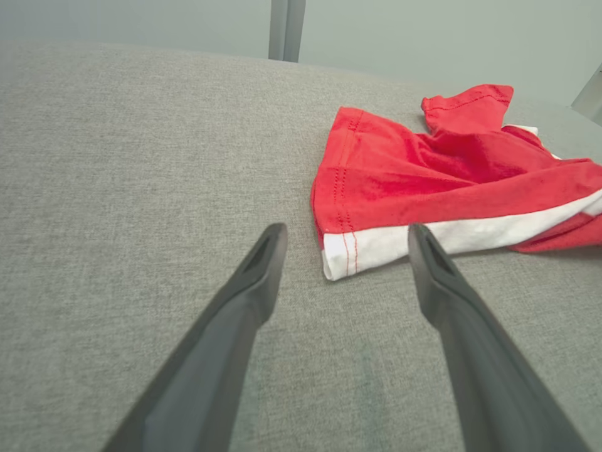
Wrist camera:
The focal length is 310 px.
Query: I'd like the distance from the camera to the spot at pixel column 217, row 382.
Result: Roughly 65 millimeters
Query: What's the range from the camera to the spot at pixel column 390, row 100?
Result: Roughly 324 millimeters
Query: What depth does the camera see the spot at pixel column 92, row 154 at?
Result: Roughly 196 millimeters
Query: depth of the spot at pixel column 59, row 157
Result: Roughly 191 millimeters
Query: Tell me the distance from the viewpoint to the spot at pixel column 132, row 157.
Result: Roughly 199 millimeters
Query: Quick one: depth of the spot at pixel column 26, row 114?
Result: Roughly 214 millimeters
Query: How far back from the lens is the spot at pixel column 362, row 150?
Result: Roughly 202 millimeters
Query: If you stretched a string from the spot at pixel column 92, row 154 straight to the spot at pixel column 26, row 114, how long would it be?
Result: Roughly 68 millimeters
